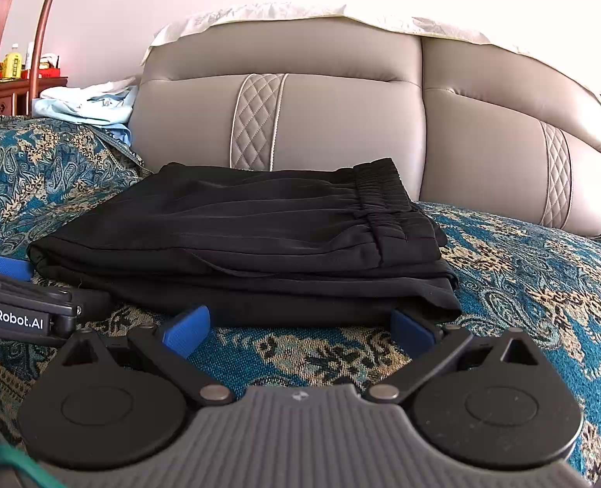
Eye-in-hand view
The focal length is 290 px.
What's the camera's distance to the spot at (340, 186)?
27.7 centimeters

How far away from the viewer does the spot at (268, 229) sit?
19.9 centimeters

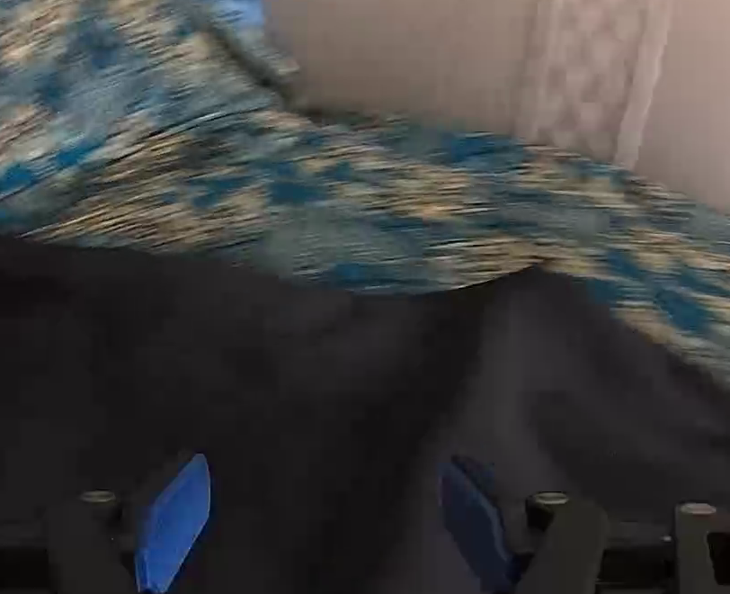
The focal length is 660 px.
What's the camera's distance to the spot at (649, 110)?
46.0 centimeters

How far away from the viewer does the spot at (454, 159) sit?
50.1 centimeters

